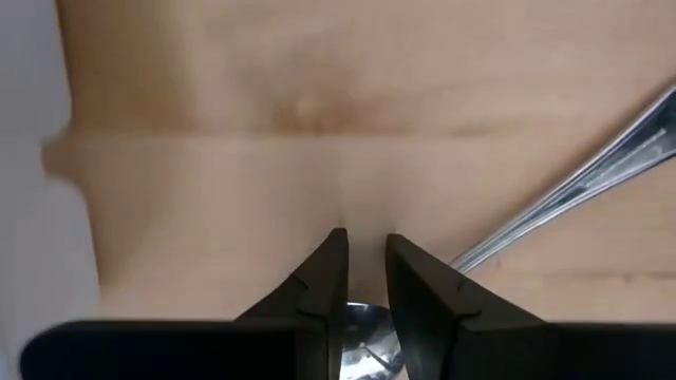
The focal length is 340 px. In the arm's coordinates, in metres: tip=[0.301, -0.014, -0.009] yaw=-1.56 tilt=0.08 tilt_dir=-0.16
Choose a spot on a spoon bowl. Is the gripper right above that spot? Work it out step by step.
Spoon bowl: at (364, 343)
Going straight down, the gripper lands at: (371, 244)
Error right in the image ≈ -0.001 m
Error up in the image ≈ -0.035 m
Image right, in the arm's axes = (cos(yaw), sin(yaw)) = (cos(-1.56), sin(-1.56)) = (0.011, -1.000)
Image up, in the arm's axes = (-sin(yaw), cos(yaw)) = (1.000, 0.011)
Move = error right · image right + error up · image up = -0.001 · (0.011, -1.000) + (-0.035) · (1.000, 0.011) = (-0.035, 0.001) m
New position = tip + move = (0.301, -0.014) + (-0.035, 0.001) = (0.266, -0.013) m
Length of the move = √((-0.035)² + 0.001²) = 0.035 m
Lined up (within 0.02 m)? 0.035 ≥ 0.02, so no
